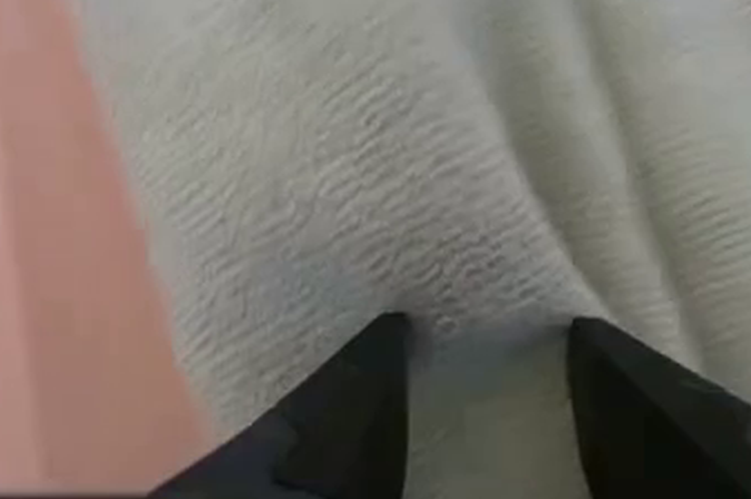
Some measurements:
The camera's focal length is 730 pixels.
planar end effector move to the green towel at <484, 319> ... 0.2 cm left, then 0.5 cm up.
